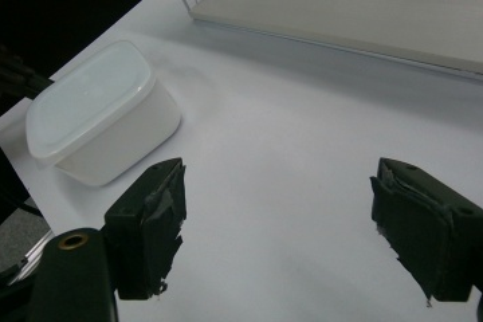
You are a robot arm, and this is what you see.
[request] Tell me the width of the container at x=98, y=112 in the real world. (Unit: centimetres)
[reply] Somewhere near 11.2 centimetres.
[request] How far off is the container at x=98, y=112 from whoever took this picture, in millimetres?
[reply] 235 millimetres or so.
